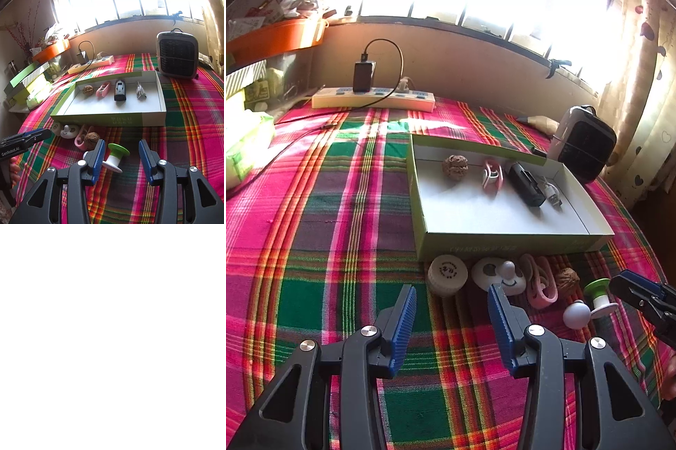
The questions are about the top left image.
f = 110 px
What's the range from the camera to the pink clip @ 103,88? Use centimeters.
27 cm
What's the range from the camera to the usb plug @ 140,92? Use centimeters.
23 cm
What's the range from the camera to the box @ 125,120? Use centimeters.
17 cm
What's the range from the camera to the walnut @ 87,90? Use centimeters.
28 cm
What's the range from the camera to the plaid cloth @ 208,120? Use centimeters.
14 cm
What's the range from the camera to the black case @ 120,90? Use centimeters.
24 cm
